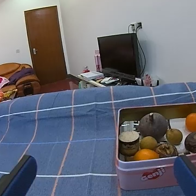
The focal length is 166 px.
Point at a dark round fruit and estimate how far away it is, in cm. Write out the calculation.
Pixel: (152, 126)
Edges: (150, 136), (156, 112)
Span in the image = √((156 − 150)² + (136 − 112)²) = 25 px
Physical span ≈ 4.1 cm
Depth = focal length × physical span / span in the image = 166 × 4.1 / 25 = 27.2 cm
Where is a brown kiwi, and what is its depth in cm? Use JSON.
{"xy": [148, 142], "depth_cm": 24.9}
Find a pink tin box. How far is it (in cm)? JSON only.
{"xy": [155, 177], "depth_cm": 18.1}
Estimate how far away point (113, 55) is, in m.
1.871
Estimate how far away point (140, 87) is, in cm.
37.1
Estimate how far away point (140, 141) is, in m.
0.258
